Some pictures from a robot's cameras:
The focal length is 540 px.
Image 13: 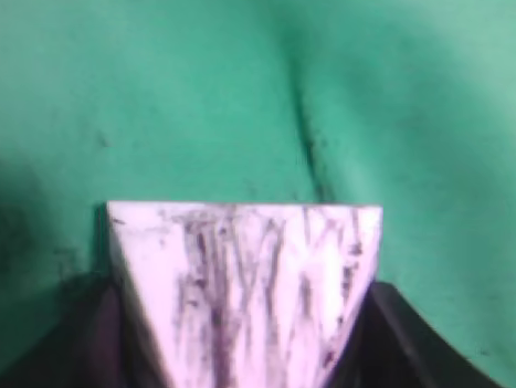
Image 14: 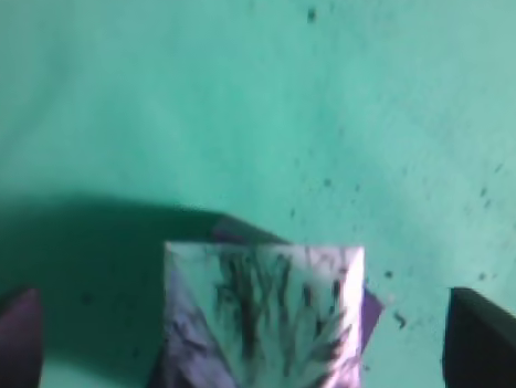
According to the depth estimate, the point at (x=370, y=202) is 25.2 cm from the camera.
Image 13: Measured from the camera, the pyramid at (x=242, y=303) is 10.4 cm away.
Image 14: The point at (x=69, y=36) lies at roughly 24.8 cm from the camera.
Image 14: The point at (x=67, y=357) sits 25.5 cm from the camera.
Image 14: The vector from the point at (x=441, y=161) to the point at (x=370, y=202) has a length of 3.8 cm.
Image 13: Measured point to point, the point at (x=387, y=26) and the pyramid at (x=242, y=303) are 8.1 cm apart.
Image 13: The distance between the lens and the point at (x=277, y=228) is 11.4 cm.
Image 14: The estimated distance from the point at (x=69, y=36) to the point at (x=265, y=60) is 9.2 cm.
